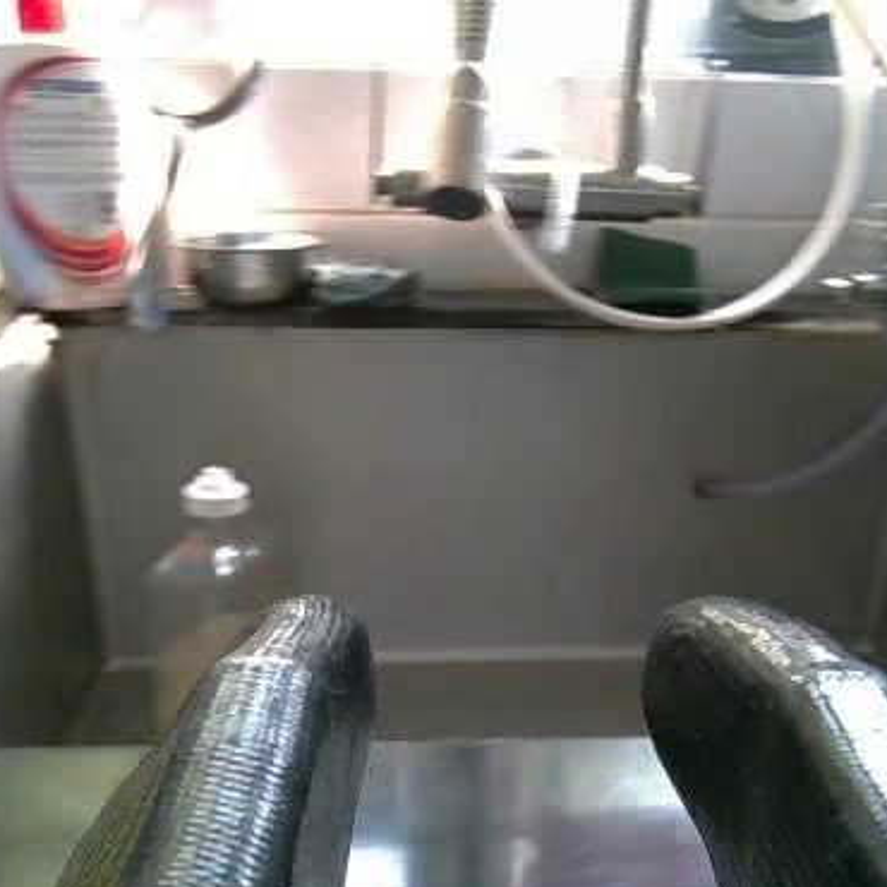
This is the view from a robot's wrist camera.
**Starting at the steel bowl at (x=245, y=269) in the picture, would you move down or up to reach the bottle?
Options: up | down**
down

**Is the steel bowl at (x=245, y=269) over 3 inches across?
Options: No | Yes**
No

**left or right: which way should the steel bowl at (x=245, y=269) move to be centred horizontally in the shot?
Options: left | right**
right

